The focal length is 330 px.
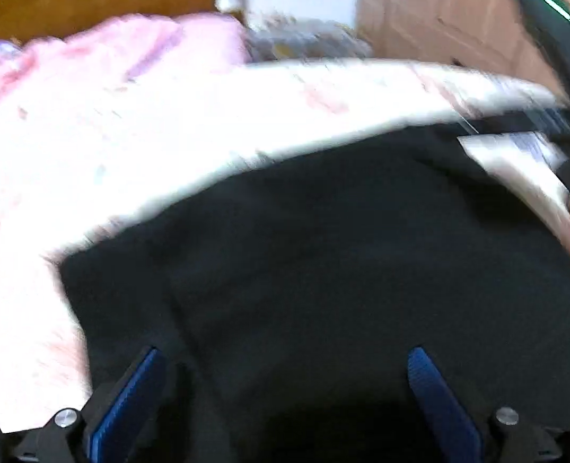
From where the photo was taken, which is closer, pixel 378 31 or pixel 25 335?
pixel 25 335

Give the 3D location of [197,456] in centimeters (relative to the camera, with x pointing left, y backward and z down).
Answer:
(3.3, -9.7, 8.3)

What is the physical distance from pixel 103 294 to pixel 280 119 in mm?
270

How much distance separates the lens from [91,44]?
0.96 m

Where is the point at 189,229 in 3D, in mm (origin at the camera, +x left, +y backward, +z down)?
(48, -158, -1)

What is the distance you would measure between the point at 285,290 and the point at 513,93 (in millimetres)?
583

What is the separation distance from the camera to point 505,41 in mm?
590

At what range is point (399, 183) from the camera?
0.620ft

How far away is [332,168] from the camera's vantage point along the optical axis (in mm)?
191

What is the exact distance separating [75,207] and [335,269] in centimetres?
26.5

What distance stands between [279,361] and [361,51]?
4.963ft

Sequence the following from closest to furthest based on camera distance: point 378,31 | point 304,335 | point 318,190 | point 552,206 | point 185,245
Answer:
point 304,335 → point 185,245 → point 318,190 → point 552,206 → point 378,31

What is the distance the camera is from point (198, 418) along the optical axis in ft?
0.35

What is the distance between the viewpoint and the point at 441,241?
16.3 centimetres

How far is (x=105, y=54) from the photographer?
813 mm

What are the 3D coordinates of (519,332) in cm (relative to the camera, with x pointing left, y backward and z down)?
(-11.5, -12.4, 4.7)

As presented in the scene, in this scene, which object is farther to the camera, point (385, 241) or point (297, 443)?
point (385, 241)

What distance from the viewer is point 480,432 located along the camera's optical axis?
0.06 m

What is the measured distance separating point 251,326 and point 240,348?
1.1 cm

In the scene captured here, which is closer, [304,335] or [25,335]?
[304,335]

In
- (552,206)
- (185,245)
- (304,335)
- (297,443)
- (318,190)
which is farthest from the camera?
(552,206)

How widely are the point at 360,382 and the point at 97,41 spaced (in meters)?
1.42

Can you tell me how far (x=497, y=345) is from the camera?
12.1 cm
